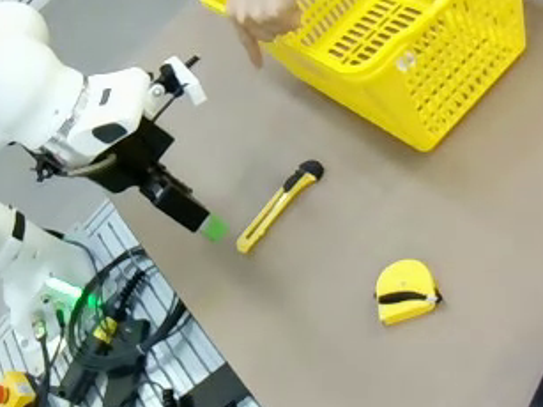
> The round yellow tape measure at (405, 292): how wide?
About 6.4 centimetres.
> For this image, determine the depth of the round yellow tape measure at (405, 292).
About 62.4 centimetres.
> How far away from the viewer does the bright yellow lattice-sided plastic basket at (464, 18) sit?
About 59.4 centimetres.
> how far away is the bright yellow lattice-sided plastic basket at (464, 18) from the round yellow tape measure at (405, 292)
About 27.9 centimetres.
